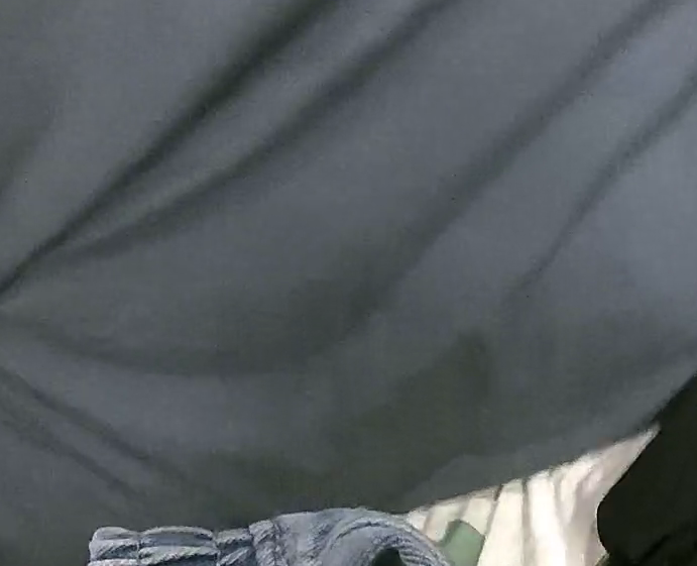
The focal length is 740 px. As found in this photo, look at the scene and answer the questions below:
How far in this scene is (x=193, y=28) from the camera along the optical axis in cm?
24.8

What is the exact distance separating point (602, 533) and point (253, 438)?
0.152 meters

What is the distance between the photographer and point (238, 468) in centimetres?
29.5

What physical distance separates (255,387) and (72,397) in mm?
79

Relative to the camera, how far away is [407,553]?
0.118m

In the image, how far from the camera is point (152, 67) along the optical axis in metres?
0.253

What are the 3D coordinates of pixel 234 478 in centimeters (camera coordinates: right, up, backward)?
(-4.7, -7.7, -29.6)

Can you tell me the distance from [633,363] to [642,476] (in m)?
0.049

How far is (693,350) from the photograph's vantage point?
294mm

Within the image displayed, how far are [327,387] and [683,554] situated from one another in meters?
0.159

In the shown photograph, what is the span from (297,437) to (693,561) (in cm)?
16.7

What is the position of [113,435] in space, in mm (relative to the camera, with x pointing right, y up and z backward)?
(-99, -60, -300)

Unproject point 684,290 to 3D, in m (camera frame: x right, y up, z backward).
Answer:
(0.136, 0.000, -0.288)

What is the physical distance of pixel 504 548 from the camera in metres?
0.331

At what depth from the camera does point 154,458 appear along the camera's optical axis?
29.9 cm

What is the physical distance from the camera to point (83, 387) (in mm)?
295

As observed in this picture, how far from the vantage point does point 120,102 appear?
0.843ft
